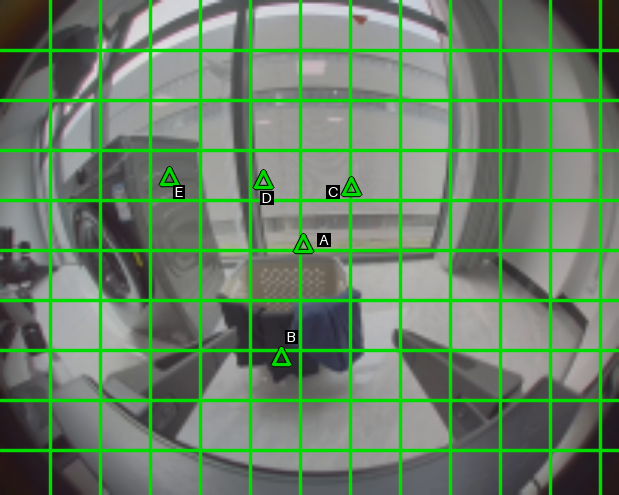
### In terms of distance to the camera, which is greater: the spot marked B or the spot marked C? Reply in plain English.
When the spot marked B and the spot marked C are compared by camera distance, the farther is the spot marked C.

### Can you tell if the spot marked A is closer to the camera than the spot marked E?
No.

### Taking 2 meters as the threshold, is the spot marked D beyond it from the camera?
No.

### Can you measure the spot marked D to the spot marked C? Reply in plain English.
The Euclidean distance from the spot marked D to the spot marked C measures 0.589 meters.

